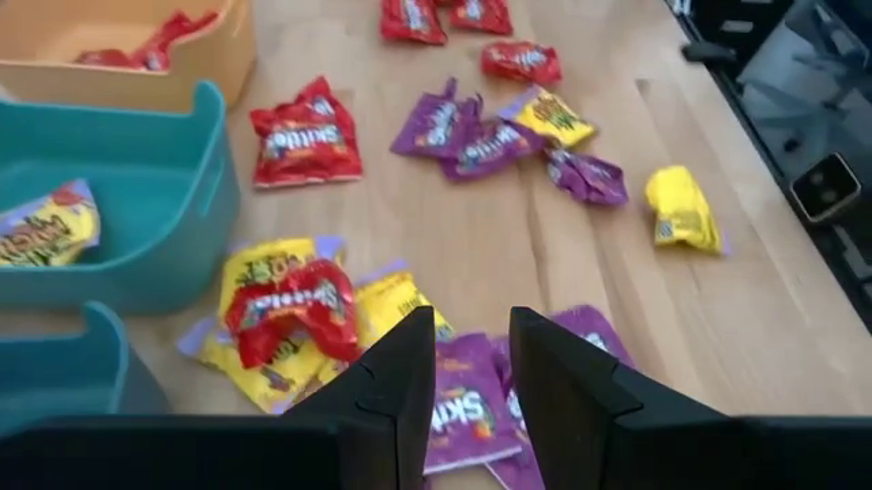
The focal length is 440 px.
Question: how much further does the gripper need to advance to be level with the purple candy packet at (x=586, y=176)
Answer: 9.8 in

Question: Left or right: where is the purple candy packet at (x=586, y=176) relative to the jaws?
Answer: Right

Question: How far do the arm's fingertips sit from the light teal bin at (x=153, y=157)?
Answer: 12.5 in

